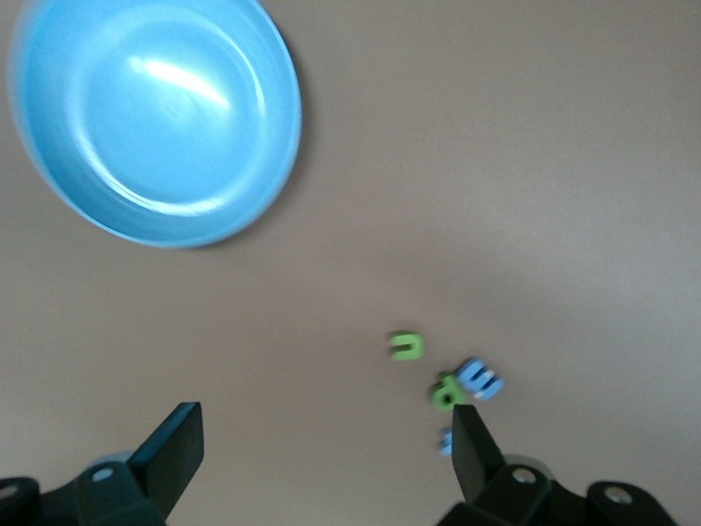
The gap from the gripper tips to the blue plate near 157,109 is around 11 inches.
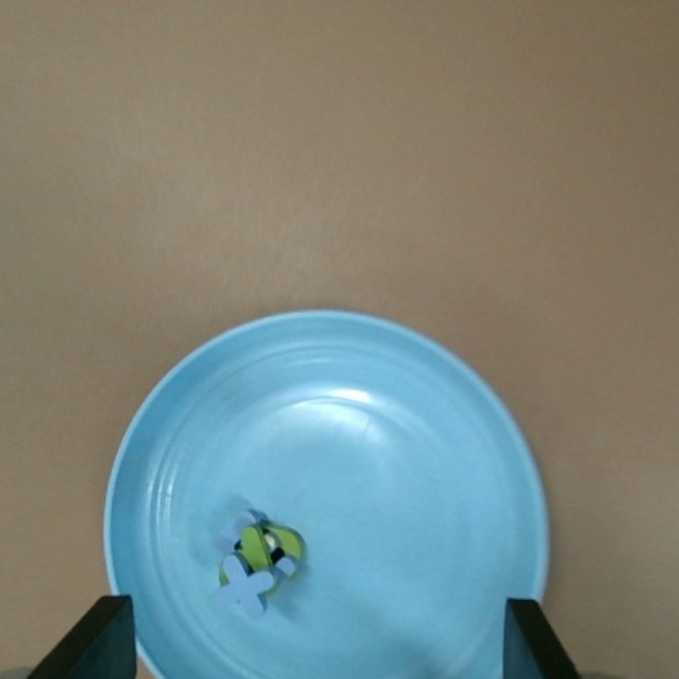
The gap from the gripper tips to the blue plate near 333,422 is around 6 inches.
